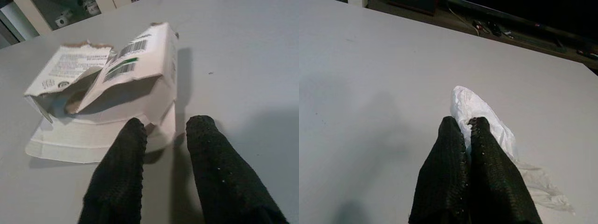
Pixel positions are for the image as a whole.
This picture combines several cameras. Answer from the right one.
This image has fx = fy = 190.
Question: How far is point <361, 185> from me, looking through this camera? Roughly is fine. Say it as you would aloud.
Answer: Seventeen centimetres.

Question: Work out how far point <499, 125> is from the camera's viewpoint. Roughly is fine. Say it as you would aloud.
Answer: Eleven centimetres.

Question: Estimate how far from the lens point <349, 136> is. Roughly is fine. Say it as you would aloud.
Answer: Twenty-one centimetres.

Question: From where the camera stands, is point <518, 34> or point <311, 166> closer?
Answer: Point <311, 166>.

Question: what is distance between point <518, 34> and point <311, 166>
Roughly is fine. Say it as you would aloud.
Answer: One hundred ten centimetres.

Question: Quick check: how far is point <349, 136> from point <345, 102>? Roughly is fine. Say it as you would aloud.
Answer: Five centimetres.

